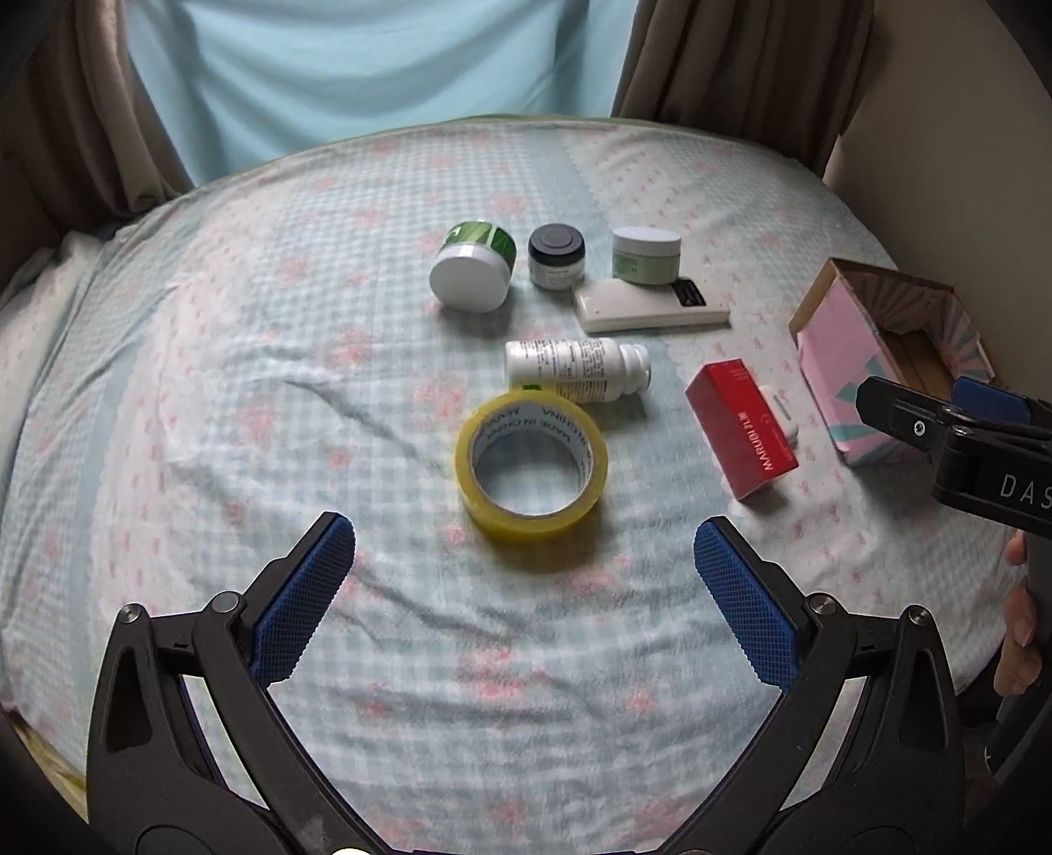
the yellow tape roll width	93 mm
the yellow tape roll distance from viewpoint	275 mm
nearer the camera, the red box or the white remote at pixel [608, 304]	the red box
